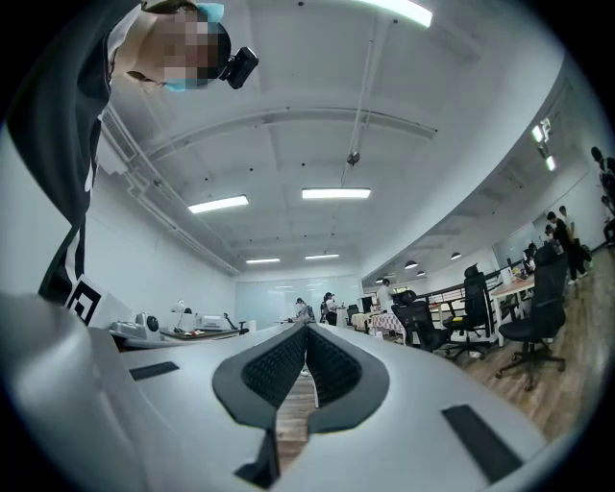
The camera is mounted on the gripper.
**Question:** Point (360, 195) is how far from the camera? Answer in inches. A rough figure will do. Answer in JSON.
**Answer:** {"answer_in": 95}

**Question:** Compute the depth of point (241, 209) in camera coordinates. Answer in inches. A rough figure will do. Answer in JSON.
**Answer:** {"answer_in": 145}

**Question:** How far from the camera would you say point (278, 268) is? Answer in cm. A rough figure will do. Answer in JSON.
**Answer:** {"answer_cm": 603}

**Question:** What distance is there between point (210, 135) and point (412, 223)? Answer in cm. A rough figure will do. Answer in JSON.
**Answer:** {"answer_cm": 422}

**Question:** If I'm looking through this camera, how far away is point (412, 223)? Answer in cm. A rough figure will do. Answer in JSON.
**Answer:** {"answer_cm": 280}

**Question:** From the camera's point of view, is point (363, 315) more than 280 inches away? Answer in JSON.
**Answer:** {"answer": false}

